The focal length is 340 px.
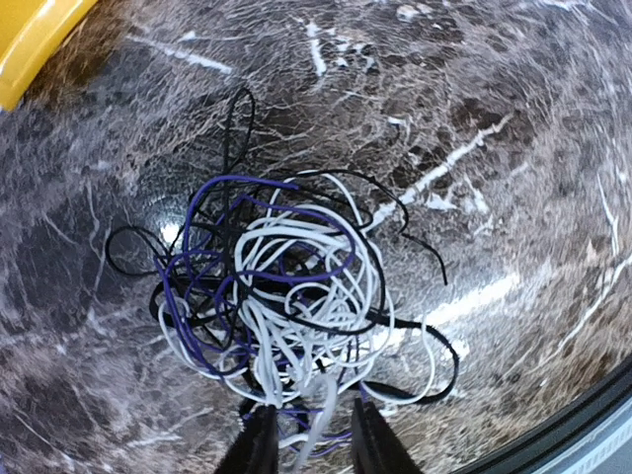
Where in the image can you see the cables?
[286,296]

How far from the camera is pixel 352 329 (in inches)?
7.40

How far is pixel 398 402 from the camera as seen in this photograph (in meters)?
0.196

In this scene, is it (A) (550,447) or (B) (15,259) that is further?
(A) (550,447)

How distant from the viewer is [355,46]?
0.611 feet

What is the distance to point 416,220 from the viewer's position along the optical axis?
193 millimetres

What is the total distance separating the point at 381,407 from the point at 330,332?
0.073 meters

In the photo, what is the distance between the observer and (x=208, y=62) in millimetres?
184

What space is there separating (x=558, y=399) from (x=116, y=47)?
42.8 cm

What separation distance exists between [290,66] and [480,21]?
5.71 inches

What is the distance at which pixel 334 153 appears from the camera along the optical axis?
0.189 metres

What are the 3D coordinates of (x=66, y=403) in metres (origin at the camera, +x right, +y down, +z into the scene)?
(-0.183, 0.125, 0.191)

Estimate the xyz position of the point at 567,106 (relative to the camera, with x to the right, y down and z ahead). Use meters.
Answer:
(0.199, -0.101, 0.193)

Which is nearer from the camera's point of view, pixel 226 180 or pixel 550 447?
pixel 226 180

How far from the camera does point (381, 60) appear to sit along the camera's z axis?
0.187 meters

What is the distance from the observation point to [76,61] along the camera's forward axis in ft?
0.587

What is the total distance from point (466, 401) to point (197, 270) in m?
0.199
